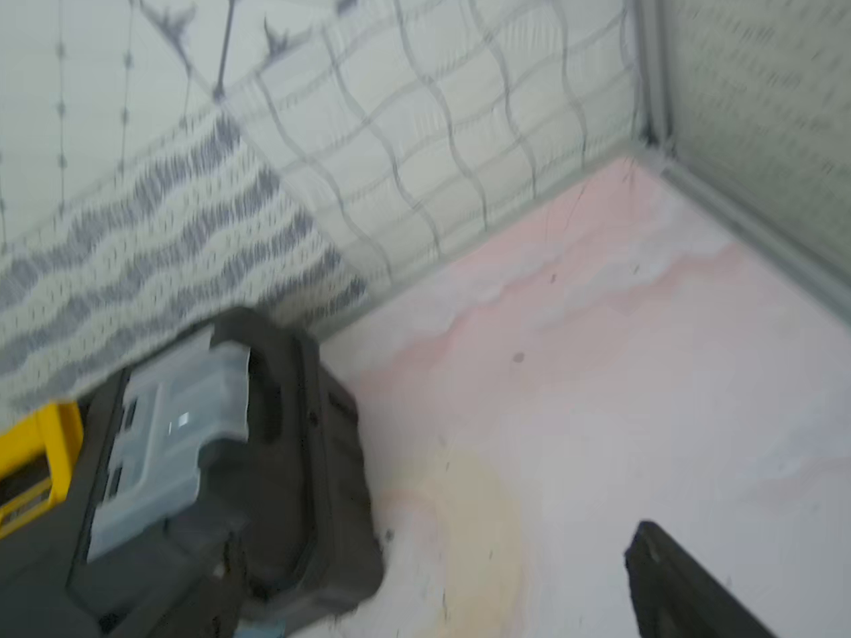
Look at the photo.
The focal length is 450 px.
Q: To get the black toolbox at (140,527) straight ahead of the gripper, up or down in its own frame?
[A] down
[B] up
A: A
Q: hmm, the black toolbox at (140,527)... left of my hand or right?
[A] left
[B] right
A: A
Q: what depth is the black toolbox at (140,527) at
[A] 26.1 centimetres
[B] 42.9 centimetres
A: A
